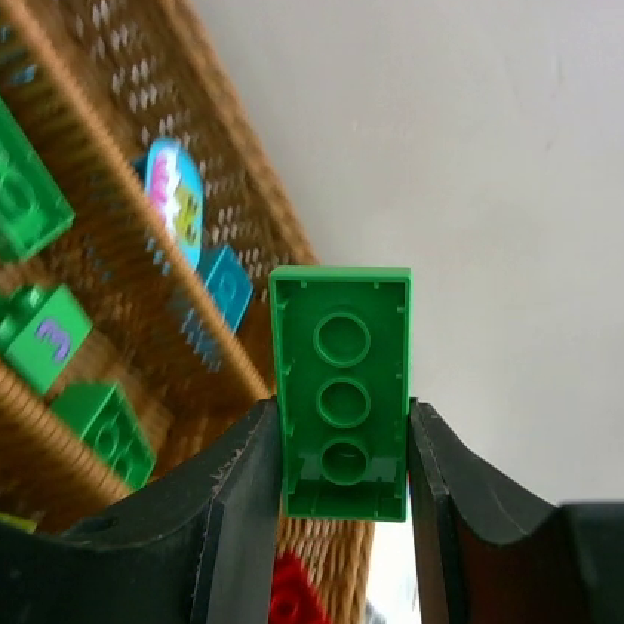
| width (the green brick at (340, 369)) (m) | 0.03 |
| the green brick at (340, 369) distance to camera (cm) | 14 |
